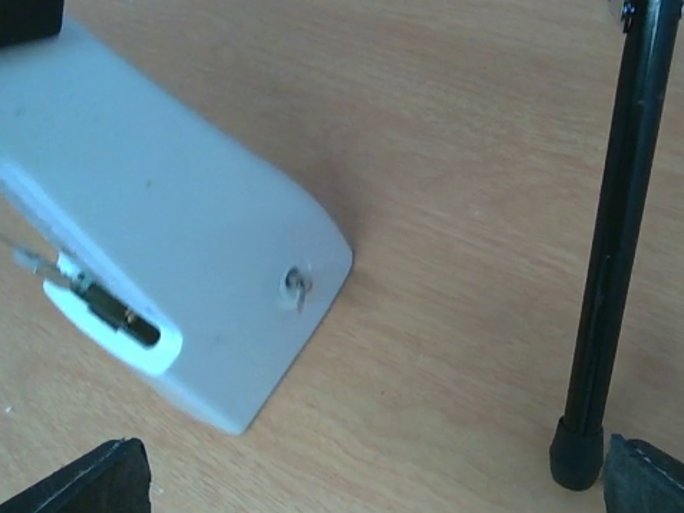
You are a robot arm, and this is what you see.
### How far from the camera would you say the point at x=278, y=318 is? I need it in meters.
The estimated depth of the point at x=278, y=318 from the camera is 0.236 meters.

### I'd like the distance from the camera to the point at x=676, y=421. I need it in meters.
Along the camera's viewing axis, the point at x=676, y=421 is 0.206 meters out.

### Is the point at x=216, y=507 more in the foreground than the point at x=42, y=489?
no

